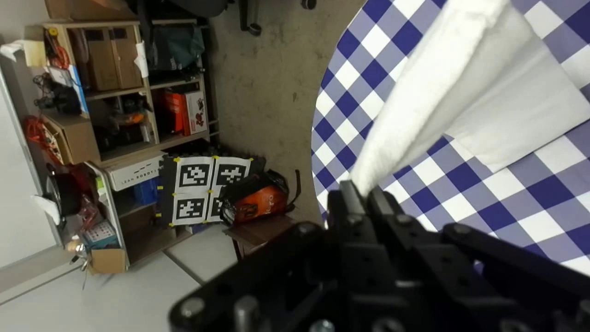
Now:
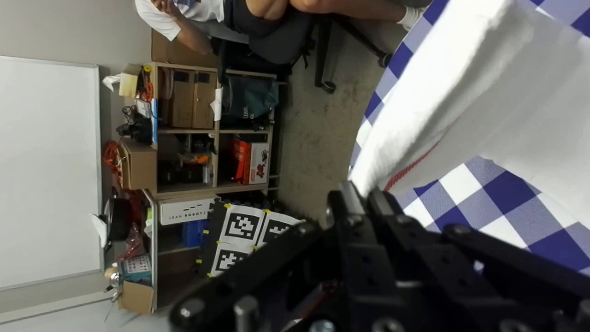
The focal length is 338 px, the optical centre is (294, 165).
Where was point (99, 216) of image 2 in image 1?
[43, 195]
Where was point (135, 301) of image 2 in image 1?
[106, 265]
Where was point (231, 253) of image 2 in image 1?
[188, 201]
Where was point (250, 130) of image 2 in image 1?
[181, 81]
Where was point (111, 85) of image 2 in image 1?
[13, 54]
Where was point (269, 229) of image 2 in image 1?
[220, 173]
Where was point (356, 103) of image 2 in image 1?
[284, 44]
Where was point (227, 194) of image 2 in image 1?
[172, 149]
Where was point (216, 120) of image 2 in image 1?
[144, 76]
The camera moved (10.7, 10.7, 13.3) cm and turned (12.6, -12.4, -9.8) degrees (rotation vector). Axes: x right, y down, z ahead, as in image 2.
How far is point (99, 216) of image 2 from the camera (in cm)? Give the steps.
Match in image 1: (43, 195)
Lens distortion: small
With the camera's turn undone = (43, 195) rotated by (-12.6, 12.4, 9.8) degrees = (130, 230)
Parallax in x = 130 − 99 = 31 px
Pixels from centre = 130 − 294 = -164 px
Depth = (focal length × move right − pixels from centre × move ahead) ÷ parallax = (338 × 10.7 − (-164) × 13.3) ÷ 31 = (3616.6 − (-2181.2)) ÷ 31 = 5797.8 ÷ 31 = 187.0 cm
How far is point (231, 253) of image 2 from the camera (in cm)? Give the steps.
Match in image 1: (188, 201)
Lens distortion: small
With the camera's turn undone = (188, 201) rotated by (-12.6, 12.4, 9.8) degrees = (251, 263)
Parallax in x = 251 − 231 = 20 px
Pixels from centre = 251 − 294 = -43 px
Depth = (focal length × move right − pixels from centre × move ahead) ÷ parallax = (338 × 10.7 − (-43) × 13.3) ÷ 20 = (3616.6 − (-571.9)) ÷ 20 = 4188.5 ÷ 20 = 209.4 cm
